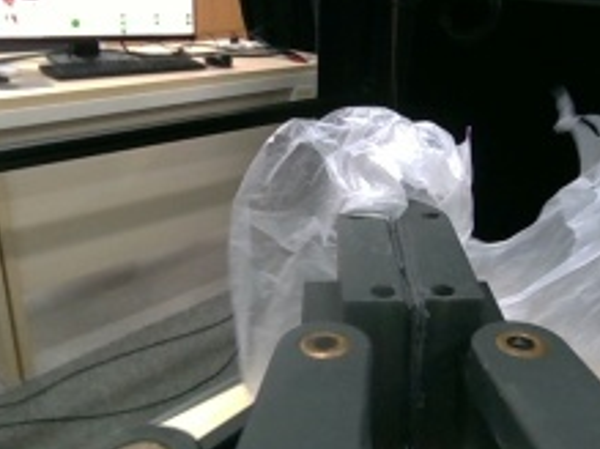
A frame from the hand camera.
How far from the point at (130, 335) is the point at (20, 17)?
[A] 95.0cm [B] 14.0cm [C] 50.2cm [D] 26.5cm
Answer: A
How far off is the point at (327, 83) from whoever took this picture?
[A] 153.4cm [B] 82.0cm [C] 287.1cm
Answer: A
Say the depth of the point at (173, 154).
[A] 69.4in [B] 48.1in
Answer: A
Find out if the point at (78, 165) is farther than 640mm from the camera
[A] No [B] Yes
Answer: B
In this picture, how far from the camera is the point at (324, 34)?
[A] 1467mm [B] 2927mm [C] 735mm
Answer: A
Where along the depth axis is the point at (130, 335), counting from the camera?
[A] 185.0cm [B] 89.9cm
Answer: A
